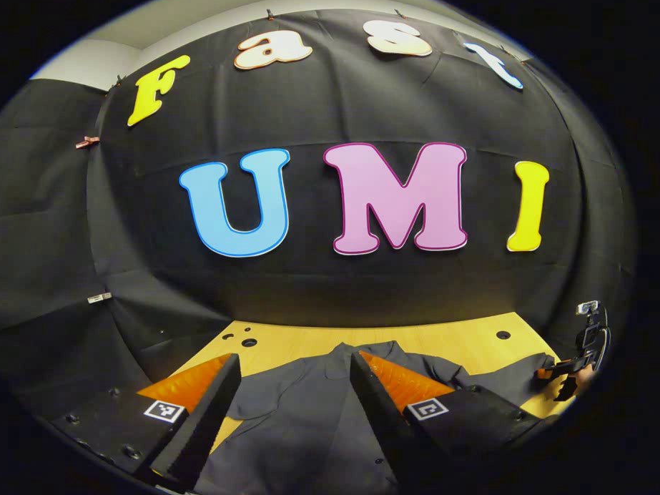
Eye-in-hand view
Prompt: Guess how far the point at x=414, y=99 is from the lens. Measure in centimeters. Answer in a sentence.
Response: Looking through the camera, the point at x=414, y=99 is about 44.3 cm away.

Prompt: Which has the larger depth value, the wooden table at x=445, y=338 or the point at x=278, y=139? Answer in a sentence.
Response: Of the wooden table at x=445, y=338 and the point at x=278, y=139, the camera is farther from the wooden table at x=445, y=338.

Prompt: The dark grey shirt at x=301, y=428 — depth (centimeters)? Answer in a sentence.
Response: The dark grey shirt at x=301, y=428 appears at a camera distance of 31.9 cm.

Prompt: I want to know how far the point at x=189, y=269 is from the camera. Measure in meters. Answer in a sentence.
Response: From where the picture was taken, the point at x=189, y=269 is about 0.658 m away.

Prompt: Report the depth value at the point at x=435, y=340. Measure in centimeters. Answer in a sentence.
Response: The distance from the camera to the point at x=435, y=340 is 59.4 cm.

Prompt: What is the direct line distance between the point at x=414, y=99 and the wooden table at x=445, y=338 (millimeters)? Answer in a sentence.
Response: The 3D distance between the point at x=414, y=99 and the wooden table at x=445, y=338 comes to 759 mm.

